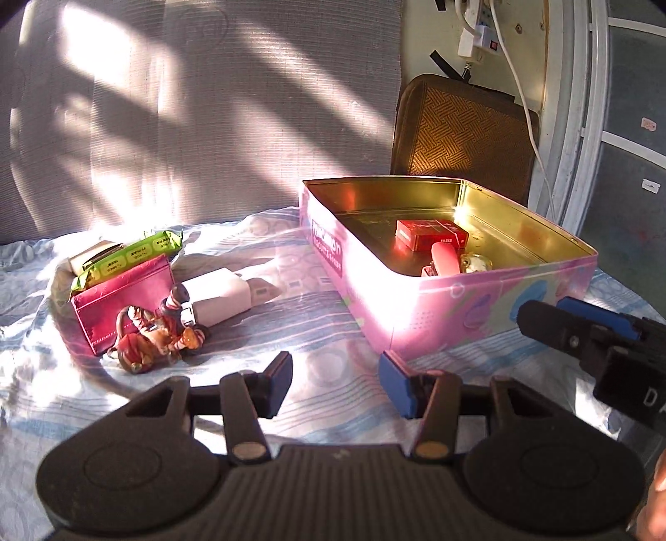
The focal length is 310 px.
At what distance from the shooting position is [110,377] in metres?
0.180

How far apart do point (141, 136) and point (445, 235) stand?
455 mm

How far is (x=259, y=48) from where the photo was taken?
0.326 metres

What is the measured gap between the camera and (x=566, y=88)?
0.445 meters

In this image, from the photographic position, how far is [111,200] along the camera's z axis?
14.57 inches

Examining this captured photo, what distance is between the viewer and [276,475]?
0.168 feet

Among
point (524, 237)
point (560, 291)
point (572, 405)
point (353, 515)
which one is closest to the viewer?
point (353, 515)

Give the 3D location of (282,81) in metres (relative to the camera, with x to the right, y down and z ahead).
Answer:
(-0.083, -0.292, 0.367)

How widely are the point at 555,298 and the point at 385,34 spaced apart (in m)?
0.442

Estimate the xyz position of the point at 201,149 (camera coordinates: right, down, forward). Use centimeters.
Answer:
(-20.2, -19.8, 38.5)

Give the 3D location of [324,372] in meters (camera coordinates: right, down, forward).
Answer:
(-0.011, 0.061, 0.215)

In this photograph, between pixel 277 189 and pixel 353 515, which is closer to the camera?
pixel 353 515

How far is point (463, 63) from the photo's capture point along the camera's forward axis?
16.34 inches

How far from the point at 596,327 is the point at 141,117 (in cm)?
52.0

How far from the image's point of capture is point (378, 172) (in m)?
0.488

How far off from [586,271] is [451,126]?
32.9 cm

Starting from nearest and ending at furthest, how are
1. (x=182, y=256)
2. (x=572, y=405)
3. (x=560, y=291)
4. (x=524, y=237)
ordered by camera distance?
1. (x=572, y=405)
2. (x=560, y=291)
3. (x=182, y=256)
4. (x=524, y=237)

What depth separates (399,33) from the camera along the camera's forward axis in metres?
0.365

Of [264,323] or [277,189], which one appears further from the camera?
[277,189]

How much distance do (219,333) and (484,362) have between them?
0.218 meters

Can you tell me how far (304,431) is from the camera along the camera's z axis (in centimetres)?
17.2

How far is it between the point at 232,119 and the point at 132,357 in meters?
0.347

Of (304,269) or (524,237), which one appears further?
(524,237)
